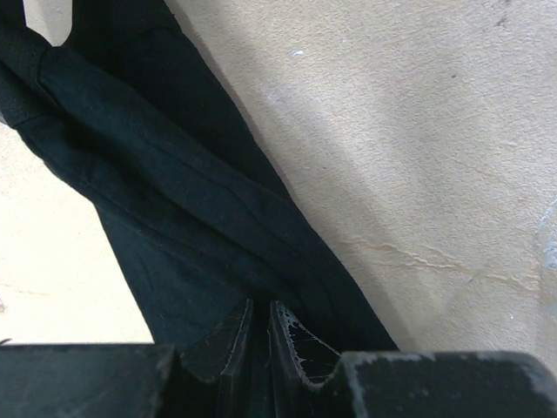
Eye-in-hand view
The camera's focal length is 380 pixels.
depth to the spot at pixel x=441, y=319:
13 cm.
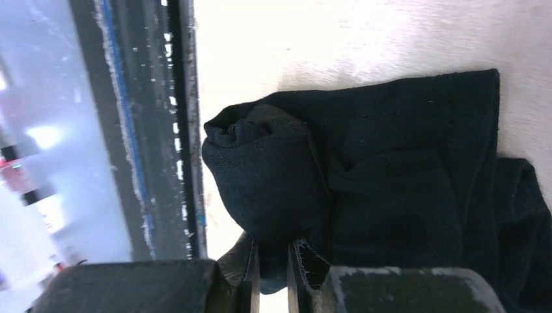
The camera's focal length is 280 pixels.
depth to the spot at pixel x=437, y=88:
9 cm.
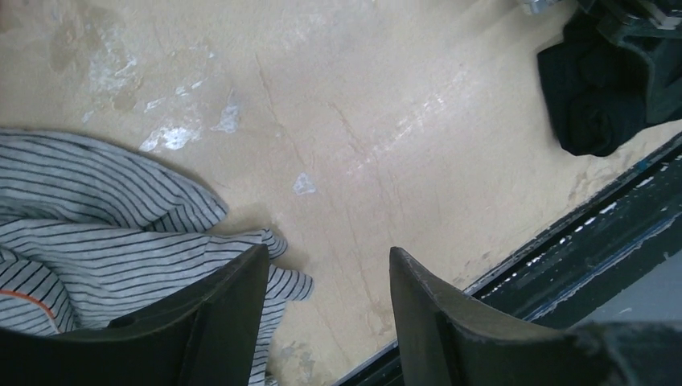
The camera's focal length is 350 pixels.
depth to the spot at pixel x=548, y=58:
27 cm.
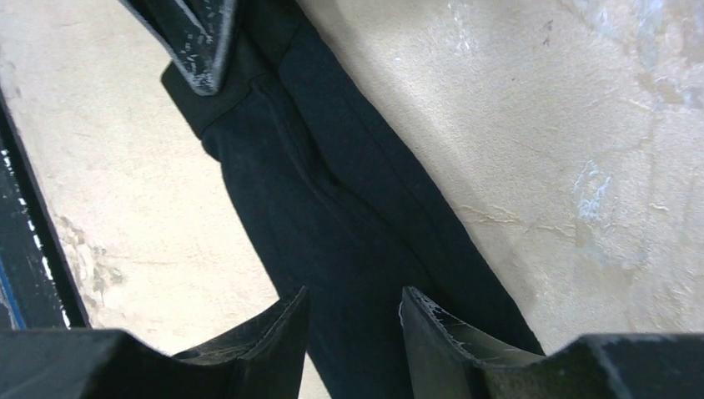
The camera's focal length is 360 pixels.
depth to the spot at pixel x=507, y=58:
15 cm.
